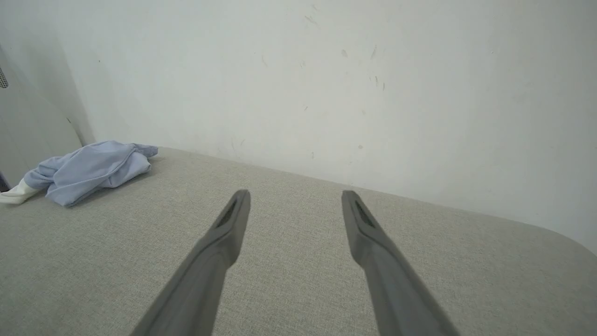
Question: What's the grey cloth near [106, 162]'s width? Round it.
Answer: about 8 centimetres

